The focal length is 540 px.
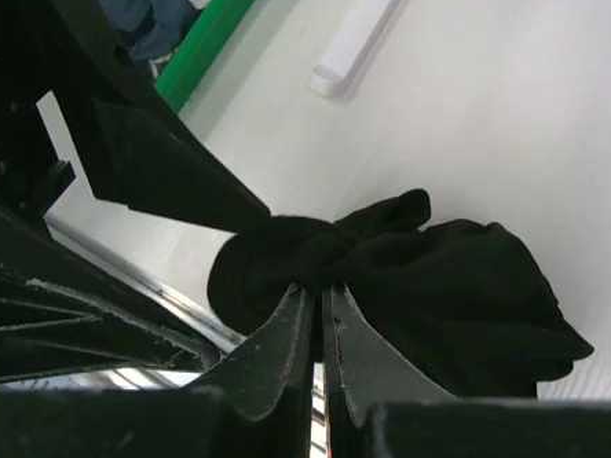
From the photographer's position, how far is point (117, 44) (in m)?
0.19

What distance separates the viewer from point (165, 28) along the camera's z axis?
1.593 feet

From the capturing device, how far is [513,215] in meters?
0.44

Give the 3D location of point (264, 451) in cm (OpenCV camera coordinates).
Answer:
(-0.3, 1.9, 4.7)

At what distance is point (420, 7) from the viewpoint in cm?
49.1

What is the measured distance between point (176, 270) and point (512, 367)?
0.30 m

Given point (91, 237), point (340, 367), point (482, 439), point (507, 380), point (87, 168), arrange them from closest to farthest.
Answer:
point (482, 439) → point (340, 367) → point (87, 168) → point (507, 380) → point (91, 237)

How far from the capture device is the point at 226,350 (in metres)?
0.48

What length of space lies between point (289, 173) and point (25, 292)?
35.1 cm

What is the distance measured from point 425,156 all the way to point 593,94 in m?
0.15

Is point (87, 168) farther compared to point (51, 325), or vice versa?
point (87, 168)

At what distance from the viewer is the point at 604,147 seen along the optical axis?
43.2cm

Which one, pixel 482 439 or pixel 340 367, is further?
pixel 340 367

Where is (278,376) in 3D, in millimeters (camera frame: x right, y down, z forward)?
(-4, 22, 82)

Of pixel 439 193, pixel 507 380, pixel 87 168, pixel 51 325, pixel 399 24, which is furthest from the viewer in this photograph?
pixel 399 24

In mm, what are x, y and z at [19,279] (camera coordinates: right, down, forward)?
(-72, 13, 140)

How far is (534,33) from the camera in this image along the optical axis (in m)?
0.46

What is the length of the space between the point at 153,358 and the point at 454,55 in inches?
16.04

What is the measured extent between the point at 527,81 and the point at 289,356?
0.44 m

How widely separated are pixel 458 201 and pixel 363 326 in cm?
36.9

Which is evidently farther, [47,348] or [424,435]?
[47,348]

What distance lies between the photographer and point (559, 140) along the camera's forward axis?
0.44 meters

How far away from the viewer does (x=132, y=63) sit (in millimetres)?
190
